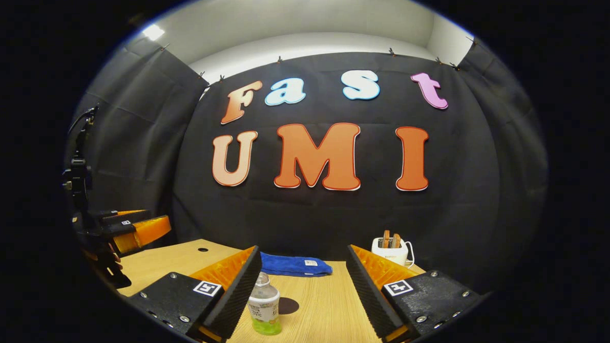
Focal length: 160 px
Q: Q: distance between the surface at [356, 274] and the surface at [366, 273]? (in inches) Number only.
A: 0.7
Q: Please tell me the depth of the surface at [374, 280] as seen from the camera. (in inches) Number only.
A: 2.6
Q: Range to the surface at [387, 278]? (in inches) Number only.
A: 2.6
